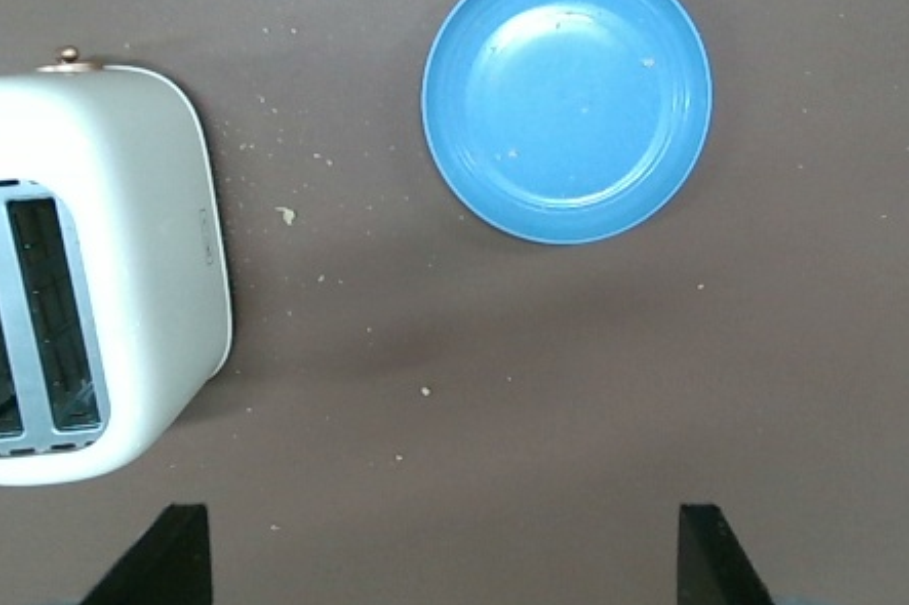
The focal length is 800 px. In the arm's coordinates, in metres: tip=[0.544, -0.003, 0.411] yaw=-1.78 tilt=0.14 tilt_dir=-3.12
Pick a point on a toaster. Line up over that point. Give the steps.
Toaster: pixel (42, 202)
Spot straight below the gripper: (462, 179)
Gap right in the picture: about -0.224 m
Gap up in the picture: about 0.017 m (measured in the arm's xy plane; from this camera angle, the point appears below the landing spot)
Picture right, in the arm's axes = (cos(yaw), sin(yaw)) = (cos(-1.78), sin(-1.78)) = (-0.208, -0.978)
Picture up, in the arm's axes = (-sin(yaw), cos(yaw)) = (0.978, -0.208)
Move = gap right * picture right + gap up * picture up = -0.224 * (-0.208, -0.978) + 0.017 * (0.978, -0.208) = (0.063, 0.216) m
Target = tip + move = (0.544, -0.003) + (0.063, 0.216) = (0.607, 0.213) m
Length of the move = sqrt(0.063^2 + 0.216^2) = 0.225 m
Lined up to begin with (within 0.02 m)? 0.225 >= 0.02, so no
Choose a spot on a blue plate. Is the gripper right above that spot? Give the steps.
Blue plate: pixel (565, 87)
Spot straight below the gripper: (462, 179)
Gap right in the picture: about 0.074 m
Gap up in the picture: about 0.061 m
Picture right, in the arm's axes = (cos(yaw), sin(yaw)) = (cos(-1.78), sin(-1.78)) = (-0.208, -0.978)
Picture up, in the arm's axes = (-sin(yaw), cos(yaw)) = (0.978, -0.208)
Move = gap right * picture right + gap up * picture up = 0.074 * (-0.208, -0.978) + 0.061 * (0.978, -0.208) = (0.044, -0.085) m
Target = tip + move = (0.544, -0.003) + (0.044, -0.085) = (0.588, -0.088) m
Length of the move = sqrt(0.044^2 + (-0.085)^2) = 0.096 m
Lined up (within 0.02 m)? 0.096 >= 0.02, so no
